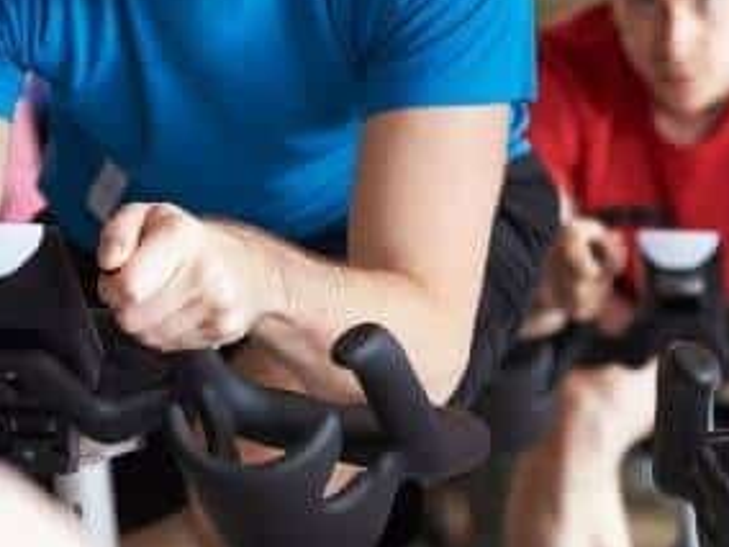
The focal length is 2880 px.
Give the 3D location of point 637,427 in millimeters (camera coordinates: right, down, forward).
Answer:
(353, 199, 3708)

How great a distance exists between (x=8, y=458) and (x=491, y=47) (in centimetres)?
62

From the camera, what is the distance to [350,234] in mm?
2348

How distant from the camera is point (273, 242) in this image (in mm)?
2159

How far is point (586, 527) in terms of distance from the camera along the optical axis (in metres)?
3.61

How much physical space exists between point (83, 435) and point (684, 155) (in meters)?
1.74

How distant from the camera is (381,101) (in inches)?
92.5

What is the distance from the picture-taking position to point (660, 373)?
2.06 m

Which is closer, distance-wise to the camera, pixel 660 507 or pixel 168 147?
pixel 168 147

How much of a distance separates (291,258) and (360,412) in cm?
26

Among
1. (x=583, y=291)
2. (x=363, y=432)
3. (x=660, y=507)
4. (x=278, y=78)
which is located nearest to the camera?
(x=363, y=432)

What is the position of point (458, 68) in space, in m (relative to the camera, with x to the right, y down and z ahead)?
(0.08, -0.17, 2.33)

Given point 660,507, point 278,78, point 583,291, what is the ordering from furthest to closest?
point 660,507
point 583,291
point 278,78

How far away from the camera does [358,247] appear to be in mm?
2305

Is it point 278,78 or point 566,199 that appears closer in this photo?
point 278,78

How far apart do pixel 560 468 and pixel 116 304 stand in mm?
1822

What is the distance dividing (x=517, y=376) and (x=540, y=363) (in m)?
0.07

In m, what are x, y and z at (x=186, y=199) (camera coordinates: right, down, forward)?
(-0.16, -0.07, 2.56)

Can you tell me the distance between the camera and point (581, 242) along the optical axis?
313 cm

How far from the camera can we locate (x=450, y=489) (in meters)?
5.15

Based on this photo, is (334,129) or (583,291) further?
(583,291)

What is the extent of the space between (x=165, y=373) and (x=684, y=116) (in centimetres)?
175

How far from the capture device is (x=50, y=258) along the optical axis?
1855 millimetres
